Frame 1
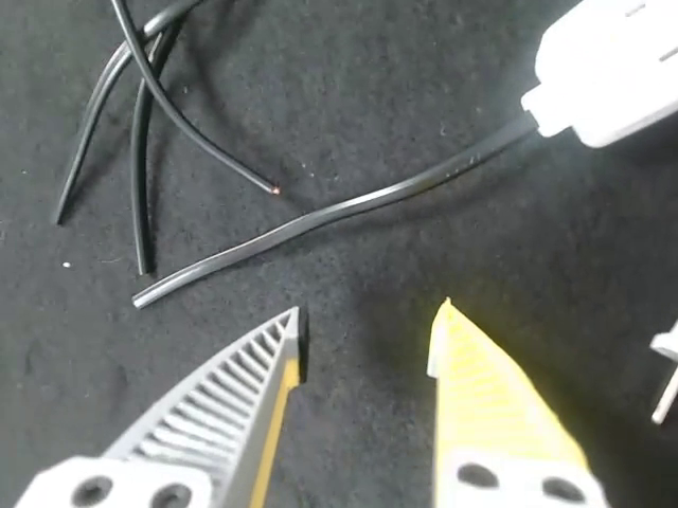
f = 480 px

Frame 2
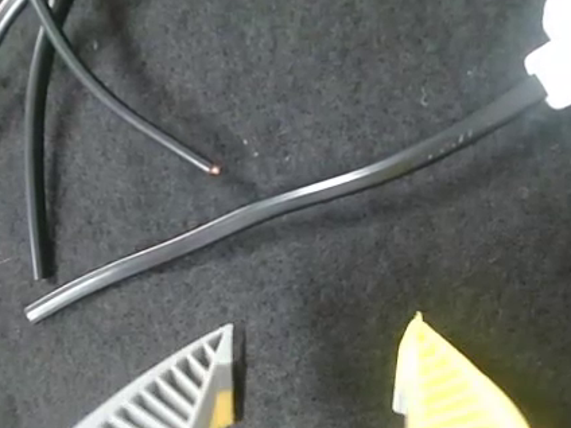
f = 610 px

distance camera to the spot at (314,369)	13.6 cm
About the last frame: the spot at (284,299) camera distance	14.0 cm
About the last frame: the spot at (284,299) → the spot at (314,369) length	1.7 cm
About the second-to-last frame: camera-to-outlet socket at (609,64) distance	10.1 cm
